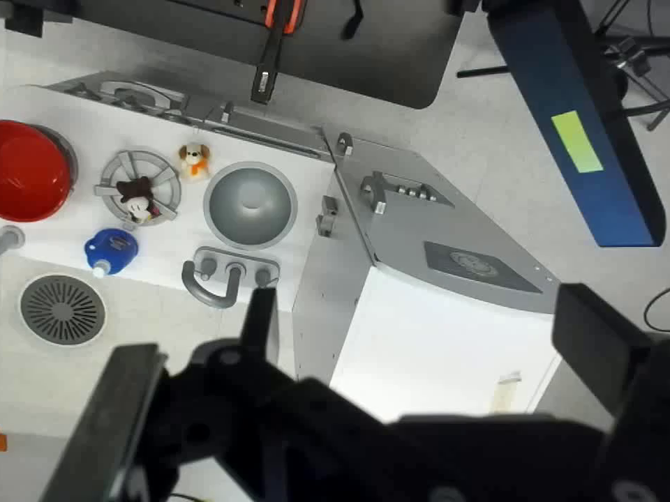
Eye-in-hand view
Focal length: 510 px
Find a basin and give the pixel.

<250, 205>

Which of these is closer to the viewer: pixel <472, 55> or pixel <525, 462>?

Pixel <525, 462>.

